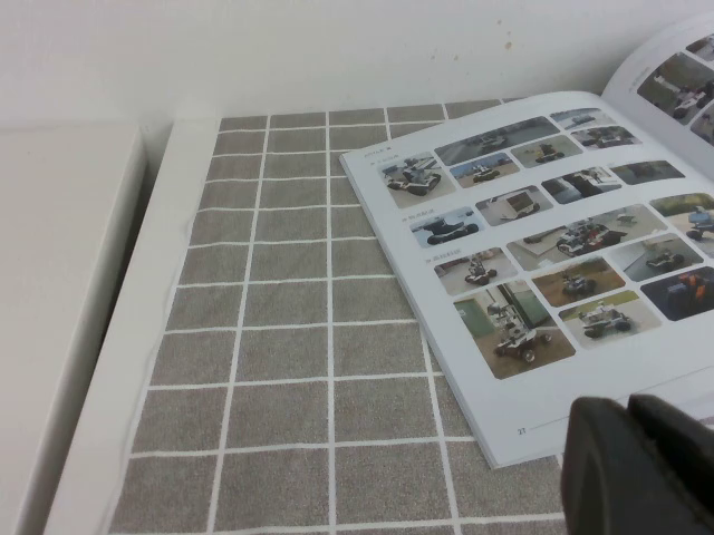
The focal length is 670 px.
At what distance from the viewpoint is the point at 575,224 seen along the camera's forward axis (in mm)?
393

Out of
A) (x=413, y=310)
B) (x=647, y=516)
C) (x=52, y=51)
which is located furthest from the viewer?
(x=52, y=51)

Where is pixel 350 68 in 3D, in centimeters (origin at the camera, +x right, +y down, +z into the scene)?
(-0.2, -16.7, 54.1)

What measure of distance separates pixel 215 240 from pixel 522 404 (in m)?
0.218

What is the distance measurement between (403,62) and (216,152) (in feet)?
0.542

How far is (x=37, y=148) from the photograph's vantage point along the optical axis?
0.528 m

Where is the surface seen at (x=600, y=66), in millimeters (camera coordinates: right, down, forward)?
(205, -175, 562)

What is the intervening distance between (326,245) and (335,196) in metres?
0.058

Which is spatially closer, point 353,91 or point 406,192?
point 406,192

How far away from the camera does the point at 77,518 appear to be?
274 mm

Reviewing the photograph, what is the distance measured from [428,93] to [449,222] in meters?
0.189

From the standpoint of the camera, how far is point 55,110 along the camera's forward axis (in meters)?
0.545

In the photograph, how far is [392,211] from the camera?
1.436 feet

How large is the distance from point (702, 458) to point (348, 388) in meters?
0.242

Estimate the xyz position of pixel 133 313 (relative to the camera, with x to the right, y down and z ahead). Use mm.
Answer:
(-121, 20, 373)

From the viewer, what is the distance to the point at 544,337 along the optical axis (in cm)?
33.1

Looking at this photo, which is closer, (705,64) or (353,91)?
(705,64)

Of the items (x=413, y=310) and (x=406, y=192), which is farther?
(x=406, y=192)

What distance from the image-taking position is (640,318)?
0.330 m

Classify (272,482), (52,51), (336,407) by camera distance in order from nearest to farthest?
(272,482)
(336,407)
(52,51)

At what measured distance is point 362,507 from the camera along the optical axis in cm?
27.3

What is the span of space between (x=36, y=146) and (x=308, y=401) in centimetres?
35.1

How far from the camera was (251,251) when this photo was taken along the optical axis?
1.363 feet
